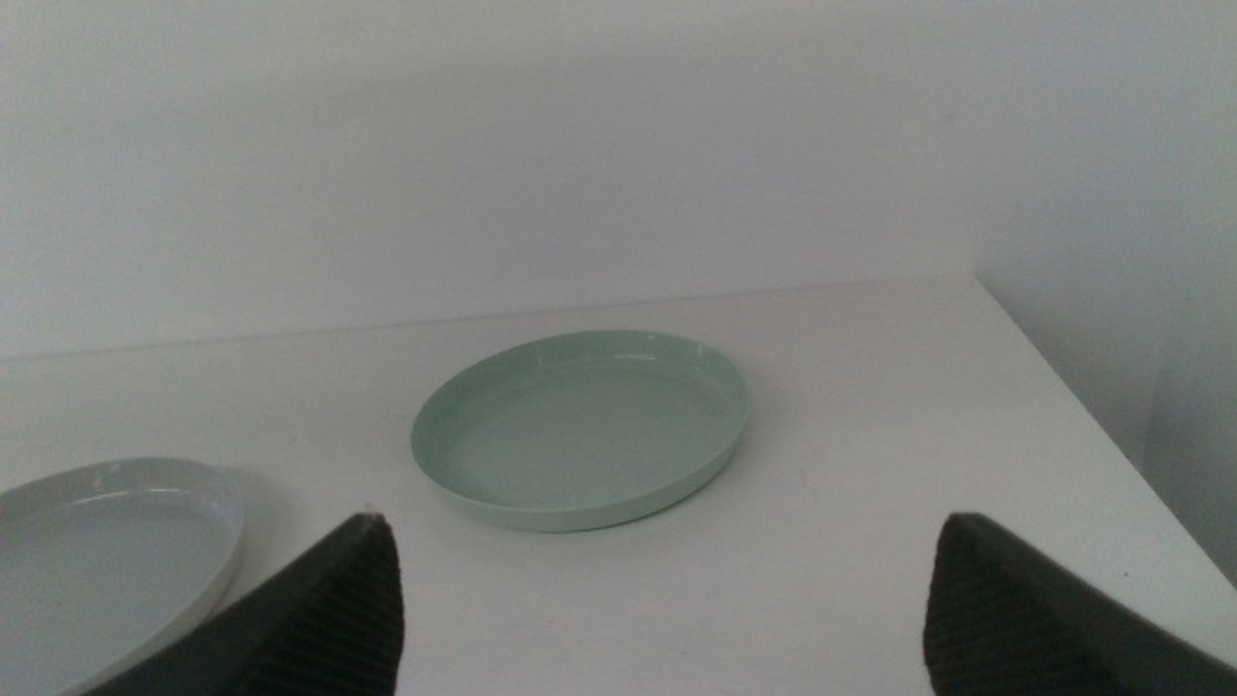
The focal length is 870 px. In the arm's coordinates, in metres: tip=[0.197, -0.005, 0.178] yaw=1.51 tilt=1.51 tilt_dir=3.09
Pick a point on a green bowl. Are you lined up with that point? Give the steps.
Green bowl: pixel (582, 426)
Going straight down, the gripper lands: below the image
Error right in the image ≈ -0.045 m
Error up in the image ≈ 0.335 m
Image right, in the arm's axes = (cos(yaw), sin(yaw)) = (cos(1.51), sin(1.51)) = (0.061, 0.998)
Image up, in the arm's axes = (-sin(yaw), cos(yaw)) = (-0.998, 0.061)
Move = error right · image right + error up · image up = -0.045 · (0.061, 0.998) + 0.335 · (-0.998, 0.061) = (-0.337, -0.024) m
Goal = tip + move = (0.197, -0.005) + (-0.337, -0.024) = (-0.140, -0.029) m
Length of the move = √((-0.337)² + (-0.024)²) = 0.338 m
Lined up (within 0.02 m)? 0.338 ≥ 0.02, so no
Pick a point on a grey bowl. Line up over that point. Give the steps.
Grey bowl: pixel (97, 542)
Going straight down, the gripper lands: below the image
Error right in the image ≈ -0.290 m
Error up in the image ≈ 0.267 m
Image right, in the arm's axes = (cos(yaw), sin(yaw)) = (cos(1.51), sin(1.51)) = (0.061, 0.998)
Image up, in the arm's axes = (-sin(yaw), cos(yaw)) = (-0.998, 0.061)
Move = error right · image right + error up · image up = -0.290 · (0.061, 0.998) + 0.267 · (-0.998, 0.061) = (-0.284, -0.273) m
Goal = tip + move = (0.197, -0.005) + (-0.284, -0.273) = (-0.087, -0.278) m
Length of the move = √((-0.284)² + (-0.273)²) = 0.394 m
Lined up before the move (within 0.02 m)? 0.394 ≥ 0.02, so no
